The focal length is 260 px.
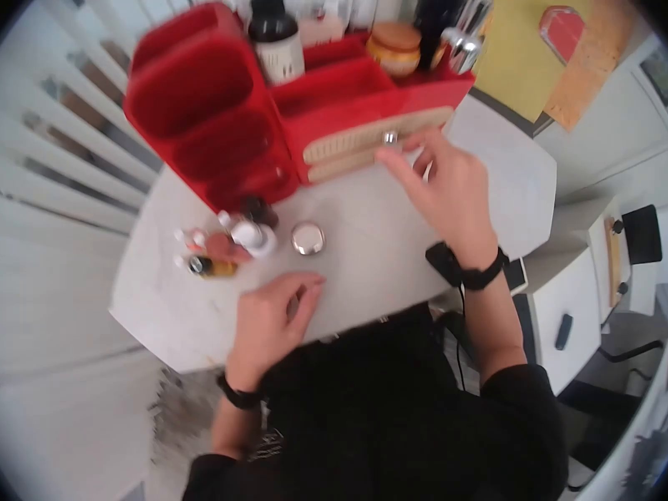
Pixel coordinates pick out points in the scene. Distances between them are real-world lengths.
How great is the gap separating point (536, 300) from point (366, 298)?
52.6cm

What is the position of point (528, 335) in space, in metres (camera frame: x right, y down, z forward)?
(0.592, 0.251, 0.579)

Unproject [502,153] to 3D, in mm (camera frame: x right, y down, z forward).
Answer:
(304, -178, 368)

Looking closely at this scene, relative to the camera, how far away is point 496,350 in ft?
0.93

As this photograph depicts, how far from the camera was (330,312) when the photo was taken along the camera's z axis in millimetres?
380

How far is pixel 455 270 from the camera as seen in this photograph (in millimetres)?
297

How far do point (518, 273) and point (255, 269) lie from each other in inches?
24.19

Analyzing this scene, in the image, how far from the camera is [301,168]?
0.31 metres

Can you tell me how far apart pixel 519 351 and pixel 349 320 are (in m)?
0.28

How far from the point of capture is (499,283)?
28.2 centimetres

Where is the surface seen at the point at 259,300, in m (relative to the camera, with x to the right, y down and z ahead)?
(-0.083, 0.056, 0.276)

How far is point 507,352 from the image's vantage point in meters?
0.28

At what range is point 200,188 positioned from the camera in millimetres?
277

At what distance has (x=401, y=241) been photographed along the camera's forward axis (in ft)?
1.18

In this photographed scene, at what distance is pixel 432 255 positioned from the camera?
32.3cm
